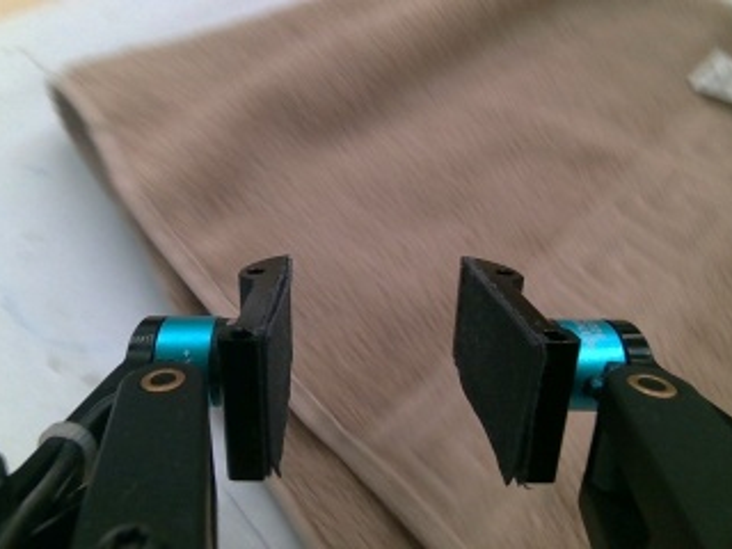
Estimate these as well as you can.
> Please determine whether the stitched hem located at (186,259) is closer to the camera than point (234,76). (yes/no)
Yes
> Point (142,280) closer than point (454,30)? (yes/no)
Yes
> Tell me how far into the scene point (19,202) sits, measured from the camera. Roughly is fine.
About 18 cm
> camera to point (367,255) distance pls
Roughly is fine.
About 19 cm
